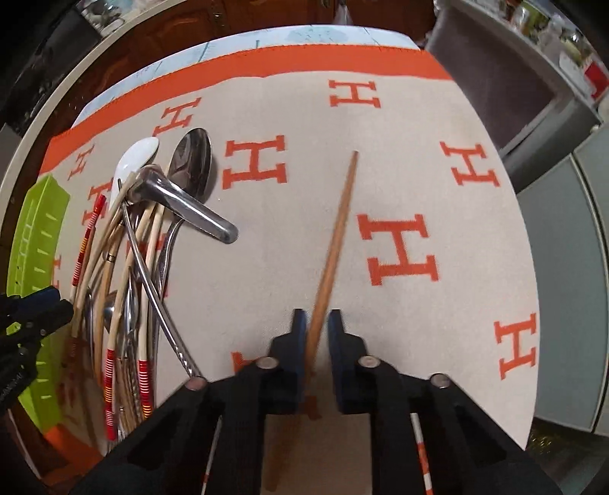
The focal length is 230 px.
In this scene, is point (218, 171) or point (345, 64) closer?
point (218, 171)

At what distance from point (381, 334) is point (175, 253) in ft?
0.47

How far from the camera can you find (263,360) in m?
0.08

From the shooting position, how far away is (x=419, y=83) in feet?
0.58

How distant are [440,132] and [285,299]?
7.49 inches

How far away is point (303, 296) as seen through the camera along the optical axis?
0.436 feet

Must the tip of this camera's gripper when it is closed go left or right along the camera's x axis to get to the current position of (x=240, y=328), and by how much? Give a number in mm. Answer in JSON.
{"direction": "left", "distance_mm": 45}

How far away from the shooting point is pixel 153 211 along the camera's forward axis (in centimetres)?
13.9

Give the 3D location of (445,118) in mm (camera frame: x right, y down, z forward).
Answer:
(125, -136, 166)

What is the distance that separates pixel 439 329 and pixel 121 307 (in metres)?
0.21

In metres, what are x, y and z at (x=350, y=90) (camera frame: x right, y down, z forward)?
(0.033, -0.160, 0.174)

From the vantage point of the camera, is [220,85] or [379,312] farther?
[220,85]

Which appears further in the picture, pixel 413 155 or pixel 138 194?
pixel 413 155

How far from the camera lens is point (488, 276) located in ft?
0.44

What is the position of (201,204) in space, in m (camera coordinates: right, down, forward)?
(-0.074, -0.037, 0.137)

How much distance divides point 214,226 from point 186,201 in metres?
0.03

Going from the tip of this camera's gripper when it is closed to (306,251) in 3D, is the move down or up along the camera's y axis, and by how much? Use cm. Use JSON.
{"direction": "up", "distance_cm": 4.3}

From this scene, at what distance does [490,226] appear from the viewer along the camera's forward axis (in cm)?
14.2

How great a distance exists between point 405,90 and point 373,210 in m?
0.15

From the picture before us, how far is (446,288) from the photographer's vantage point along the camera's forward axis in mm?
133

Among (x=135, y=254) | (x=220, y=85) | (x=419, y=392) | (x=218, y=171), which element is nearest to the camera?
(x=419, y=392)

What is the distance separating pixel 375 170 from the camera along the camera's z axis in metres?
0.15

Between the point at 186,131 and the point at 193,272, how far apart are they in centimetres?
13.3

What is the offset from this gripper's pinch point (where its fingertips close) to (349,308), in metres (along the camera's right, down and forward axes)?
(0.019, -0.009, 0.002)

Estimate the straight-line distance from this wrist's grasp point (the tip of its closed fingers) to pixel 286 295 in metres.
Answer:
0.03

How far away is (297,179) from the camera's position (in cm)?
15.0

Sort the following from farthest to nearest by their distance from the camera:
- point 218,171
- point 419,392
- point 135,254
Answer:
point 218,171 → point 135,254 → point 419,392
